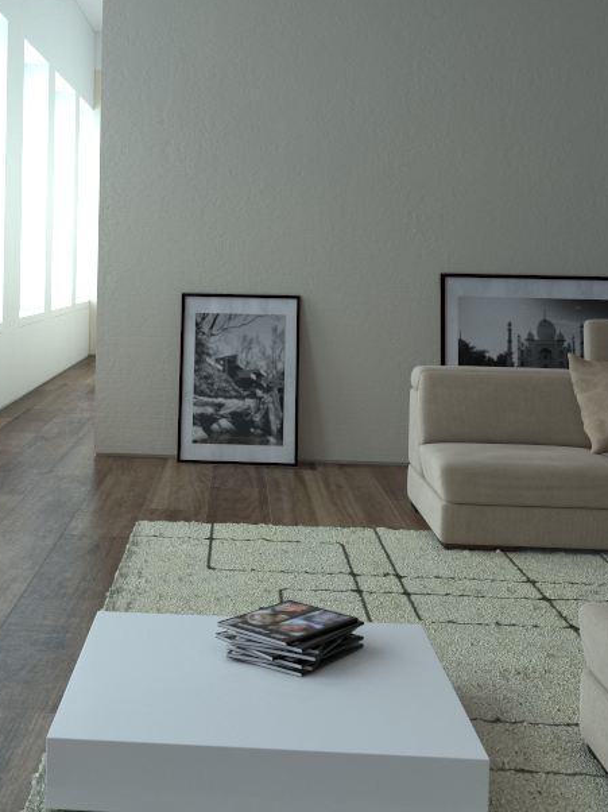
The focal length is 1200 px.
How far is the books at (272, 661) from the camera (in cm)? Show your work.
Edges: (226, 653), (314, 669)
Actual size ≈ 22.9 cm
Size in the image = √((314 − 226)² + (669 − 653)²) = 89 px
Distance from the camera = focal length × actual size / size in the image = 1200 × 22.9 / 89 = 308.8 cm
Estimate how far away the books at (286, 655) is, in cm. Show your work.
Edges: (227, 652), (362, 646)
Actual size ≈ 34.3 cm
Size in the image = √((362 − 227)² + (652 − 646)²) = 135 px
Distance from the camera = focal length × actual size / size in the image = 1200 × 34.3 / 135 = 304.9 cm
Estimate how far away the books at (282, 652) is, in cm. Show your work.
Edges: (219, 639), (363, 640)
Actual size ≈ 36.9 cm
Size in the image = √((363 − 219)² + (640 − 639)²) = 144 px
Distance from the camera = focal length × actual size / size in the image = 1200 × 36.9 / 144 = 307.5 cm
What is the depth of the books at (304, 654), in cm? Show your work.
Edges: (228, 645), (362, 641)
Actual size ≈ 34.1 cm
Size in the image = √((362 − 228)² + (645 − 641)²) = 134 px
Distance from the camera = focal length × actual size / size in the image = 1200 × 34.1 / 134 = 305.4 cm
